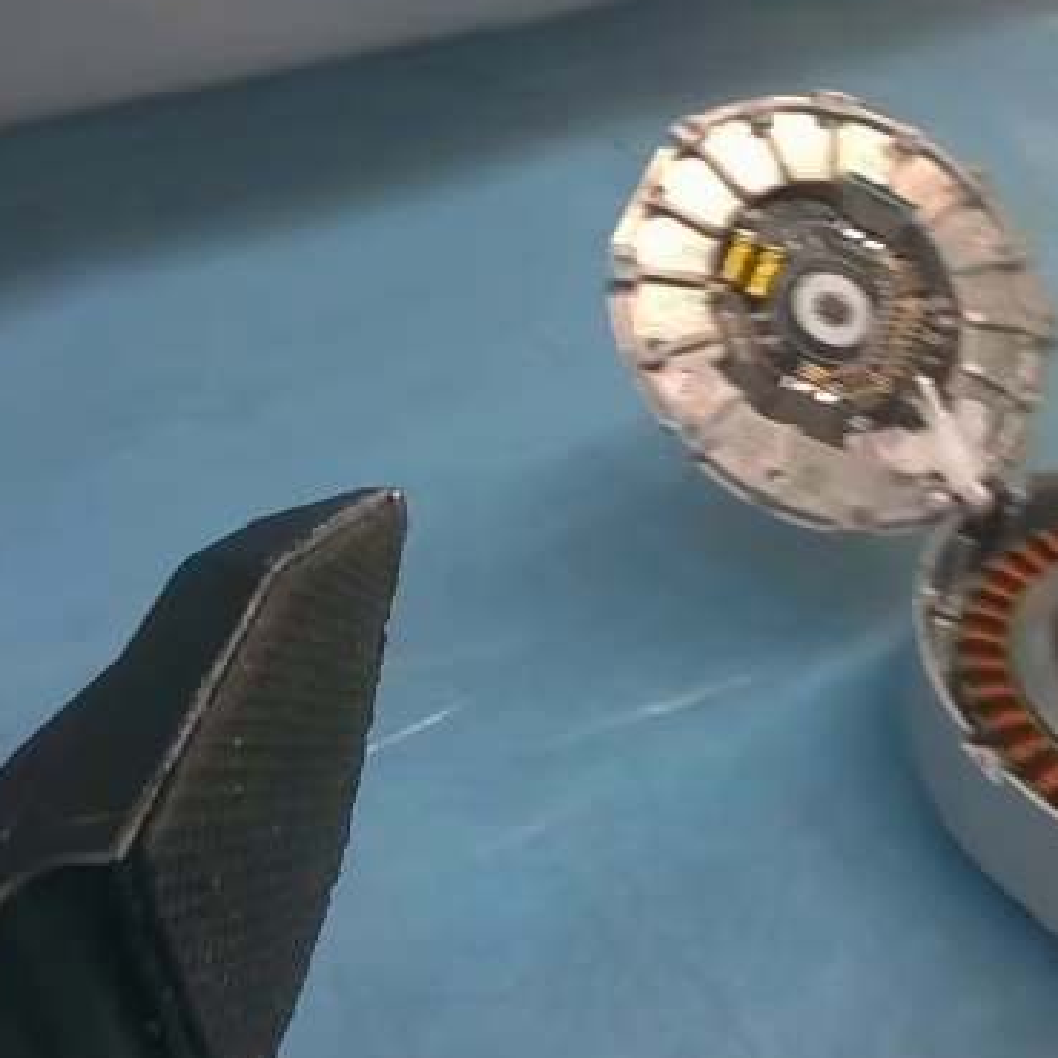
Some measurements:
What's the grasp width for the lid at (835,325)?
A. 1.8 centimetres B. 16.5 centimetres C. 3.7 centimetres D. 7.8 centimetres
D. 7.8 centimetres

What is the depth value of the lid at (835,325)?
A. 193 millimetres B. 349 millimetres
A. 193 millimetres

